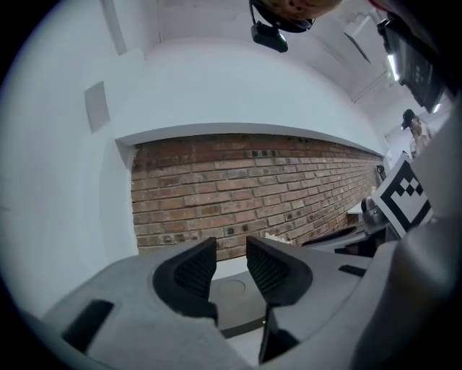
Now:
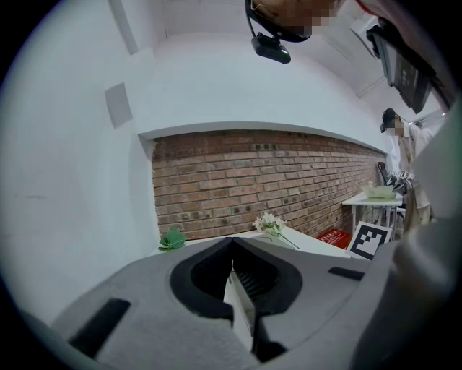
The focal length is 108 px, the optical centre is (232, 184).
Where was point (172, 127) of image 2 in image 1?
[152, 130]
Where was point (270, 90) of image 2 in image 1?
[267, 91]
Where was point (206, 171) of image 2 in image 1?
[192, 183]
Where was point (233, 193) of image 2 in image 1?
[226, 209]
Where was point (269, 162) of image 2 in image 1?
[269, 172]
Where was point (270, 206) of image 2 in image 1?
[271, 223]
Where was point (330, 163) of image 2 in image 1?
[333, 170]
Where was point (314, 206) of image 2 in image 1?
[320, 219]
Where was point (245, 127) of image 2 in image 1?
[240, 130]
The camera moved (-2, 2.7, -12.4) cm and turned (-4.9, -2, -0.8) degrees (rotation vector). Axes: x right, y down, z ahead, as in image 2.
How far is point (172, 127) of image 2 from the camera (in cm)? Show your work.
In image 1: (152, 130)
Lens distortion: too large to triangulate
Depth ~ 52.9 cm
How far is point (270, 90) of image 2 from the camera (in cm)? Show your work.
In image 1: (267, 91)
Lens distortion: too large to triangulate
Depth ~ 65.4 cm
